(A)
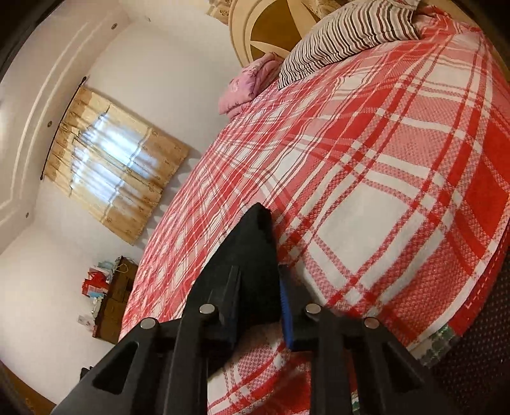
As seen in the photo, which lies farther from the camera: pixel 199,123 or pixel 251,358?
pixel 199,123
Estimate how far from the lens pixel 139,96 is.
about 1615 millimetres
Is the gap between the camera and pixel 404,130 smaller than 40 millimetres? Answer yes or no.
no
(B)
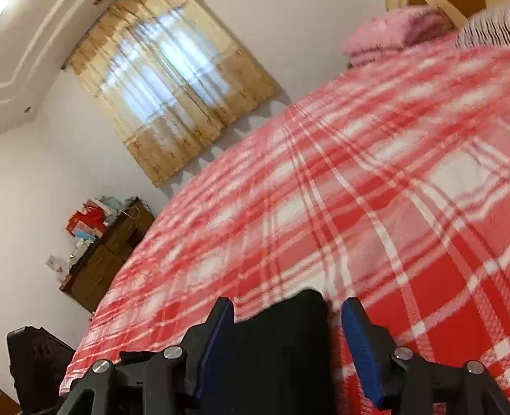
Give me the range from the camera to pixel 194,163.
about 2365 millimetres
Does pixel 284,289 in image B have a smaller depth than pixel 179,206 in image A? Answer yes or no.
yes
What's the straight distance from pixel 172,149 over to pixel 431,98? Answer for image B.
about 2243 millimetres
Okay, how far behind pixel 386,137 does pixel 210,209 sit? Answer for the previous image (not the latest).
about 378 millimetres
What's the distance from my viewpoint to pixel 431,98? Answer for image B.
about 310 millimetres
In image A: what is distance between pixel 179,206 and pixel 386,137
about 988 millimetres
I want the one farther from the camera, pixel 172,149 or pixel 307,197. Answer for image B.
pixel 172,149
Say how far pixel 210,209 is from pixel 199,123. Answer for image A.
about 1910 millimetres
